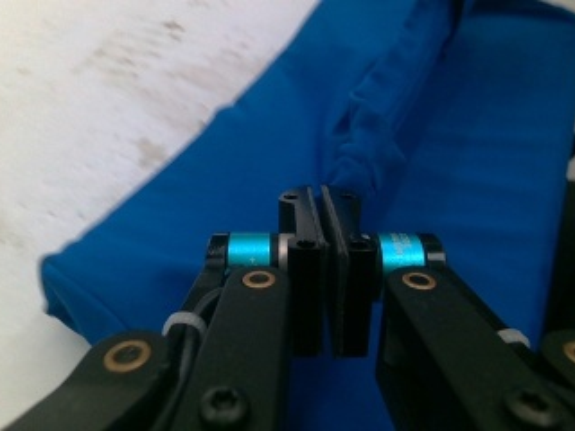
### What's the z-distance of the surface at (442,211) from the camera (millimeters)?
Approximately 173 mm.

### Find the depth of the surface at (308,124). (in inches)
Approximately 7.6 in.

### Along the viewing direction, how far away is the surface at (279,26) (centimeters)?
Approximately 25.7 cm.

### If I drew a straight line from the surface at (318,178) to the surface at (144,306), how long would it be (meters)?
Approximately 0.090 m.

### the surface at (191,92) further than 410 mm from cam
No.

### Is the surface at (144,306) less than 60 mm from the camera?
No.

